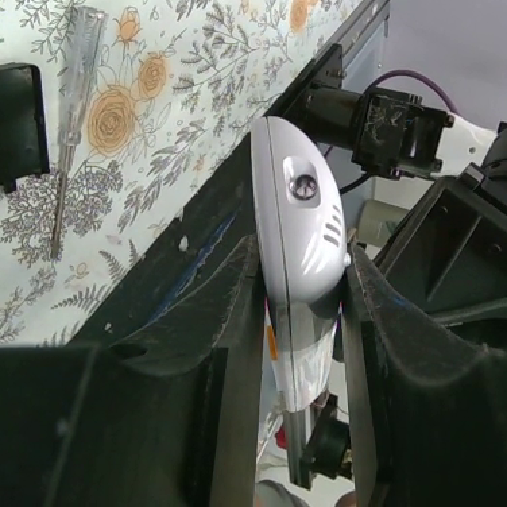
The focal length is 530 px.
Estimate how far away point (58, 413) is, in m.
0.033
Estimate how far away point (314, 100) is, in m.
0.560
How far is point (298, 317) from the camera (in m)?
0.117
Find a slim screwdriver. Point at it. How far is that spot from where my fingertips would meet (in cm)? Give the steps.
Where the fingertips would meet: pixel (305, 252), depth: about 14.9 cm
Slim screwdriver: pixel (85, 20), depth: about 25.9 cm
Forward = object depth - fingertip depth = 25.9 - 14.9 = 11.0 cm
Right of the fingertips: about -11.0 cm
Down from the fingertips: about -10.1 cm
Straight-line distance = sqrt(forward^2 + right^2 + down^2) = sqrt(11.0^2 + (-11.0)^2 + (-10.1)^2) = 18.5 cm
